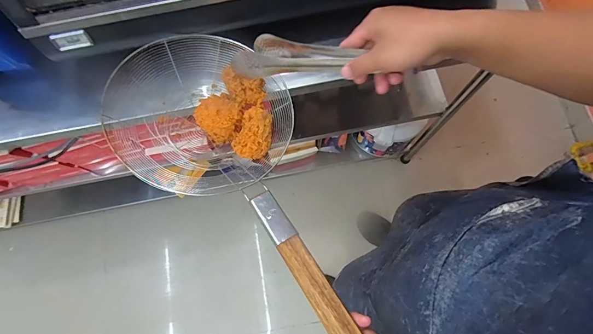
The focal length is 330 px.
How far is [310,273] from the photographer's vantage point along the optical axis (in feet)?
1.429

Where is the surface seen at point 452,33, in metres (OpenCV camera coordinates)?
(0.164, -0.140, 0.349)

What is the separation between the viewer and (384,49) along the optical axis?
379 millimetres

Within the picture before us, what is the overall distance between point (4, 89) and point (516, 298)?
0.917 meters

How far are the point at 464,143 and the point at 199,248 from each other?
134.8cm

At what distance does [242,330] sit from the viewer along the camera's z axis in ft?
5.399

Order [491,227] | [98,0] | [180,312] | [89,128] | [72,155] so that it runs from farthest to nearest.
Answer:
[180,312] → [72,155] → [89,128] → [98,0] → [491,227]

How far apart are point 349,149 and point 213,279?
0.958 metres

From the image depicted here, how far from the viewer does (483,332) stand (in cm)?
27.6

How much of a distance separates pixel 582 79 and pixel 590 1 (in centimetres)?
155.6

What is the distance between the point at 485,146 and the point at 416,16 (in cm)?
124.7

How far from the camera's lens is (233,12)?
1.924 ft

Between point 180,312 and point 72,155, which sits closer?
point 72,155

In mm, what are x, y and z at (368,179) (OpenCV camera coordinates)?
(315, 54, 1456)

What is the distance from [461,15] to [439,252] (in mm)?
259

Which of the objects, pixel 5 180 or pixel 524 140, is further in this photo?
pixel 524 140

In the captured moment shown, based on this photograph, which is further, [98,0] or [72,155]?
[72,155]

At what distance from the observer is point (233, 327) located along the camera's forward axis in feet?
5.371

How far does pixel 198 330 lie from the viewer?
5.128 ft

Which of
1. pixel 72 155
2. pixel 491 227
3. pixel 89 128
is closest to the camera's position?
pixel 491 227

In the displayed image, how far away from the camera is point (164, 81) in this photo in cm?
61.1

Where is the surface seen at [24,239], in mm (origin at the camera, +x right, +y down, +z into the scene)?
(-1166, 308, 1424)

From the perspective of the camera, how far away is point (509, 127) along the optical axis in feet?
4.442
